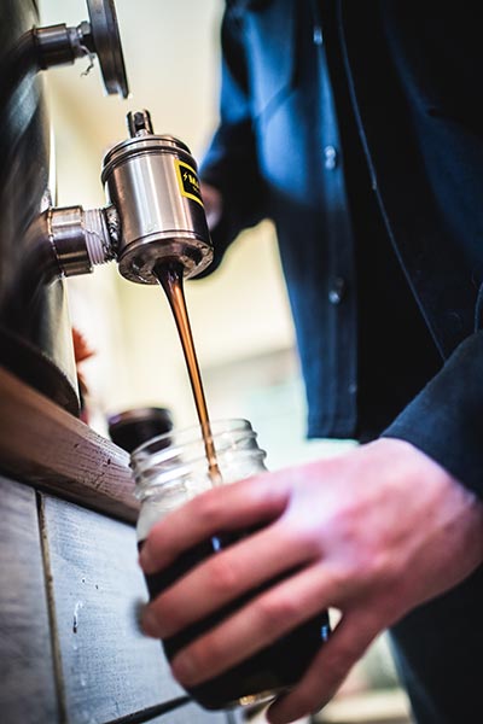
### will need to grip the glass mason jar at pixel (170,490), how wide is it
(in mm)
It's about 67 mm across.

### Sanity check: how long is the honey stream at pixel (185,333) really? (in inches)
Best guess, 4.8 in.

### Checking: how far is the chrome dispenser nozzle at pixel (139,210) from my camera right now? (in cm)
Roughly 54.0 cm.

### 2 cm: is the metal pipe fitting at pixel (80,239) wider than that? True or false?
True.

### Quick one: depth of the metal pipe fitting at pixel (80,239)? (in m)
It's 0.545 m away.

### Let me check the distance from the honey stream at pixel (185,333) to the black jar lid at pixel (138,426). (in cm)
My estimate is 18.0 cm.

